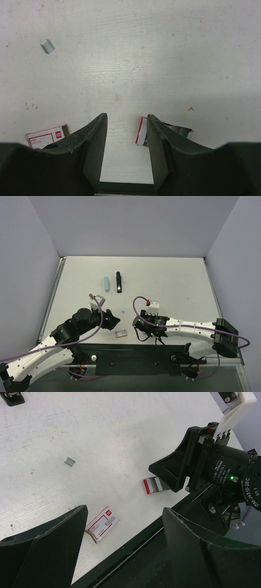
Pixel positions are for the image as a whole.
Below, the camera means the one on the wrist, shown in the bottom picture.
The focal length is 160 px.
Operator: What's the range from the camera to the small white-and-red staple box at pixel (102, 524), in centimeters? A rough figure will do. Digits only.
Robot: 32
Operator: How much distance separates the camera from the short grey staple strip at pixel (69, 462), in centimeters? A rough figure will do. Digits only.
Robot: 33
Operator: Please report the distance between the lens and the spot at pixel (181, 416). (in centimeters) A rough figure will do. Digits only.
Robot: 51
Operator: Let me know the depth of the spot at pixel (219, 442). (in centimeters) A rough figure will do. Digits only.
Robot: 22
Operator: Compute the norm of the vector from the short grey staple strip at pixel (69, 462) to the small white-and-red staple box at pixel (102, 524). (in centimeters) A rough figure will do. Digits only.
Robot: 14
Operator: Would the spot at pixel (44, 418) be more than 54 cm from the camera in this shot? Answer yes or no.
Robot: No
